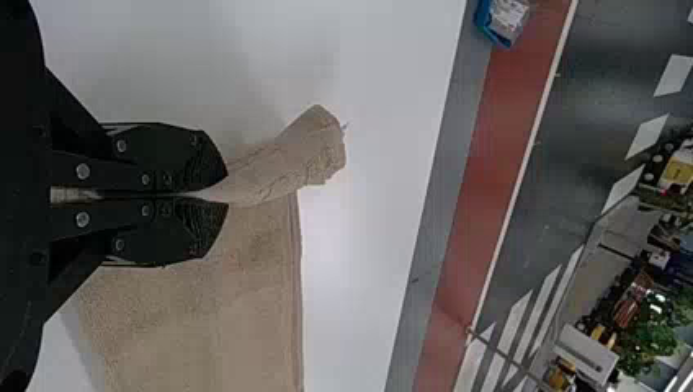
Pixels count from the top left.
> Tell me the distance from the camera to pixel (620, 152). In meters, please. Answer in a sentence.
I'd estimate 5.02 m.
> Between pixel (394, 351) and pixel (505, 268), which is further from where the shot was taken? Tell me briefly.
Pixel (505, 268), I'd say.
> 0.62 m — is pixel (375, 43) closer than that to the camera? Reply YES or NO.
YES
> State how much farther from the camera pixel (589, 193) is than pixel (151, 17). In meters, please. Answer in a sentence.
Pixel (589, 193) is 4.50 m farther back.
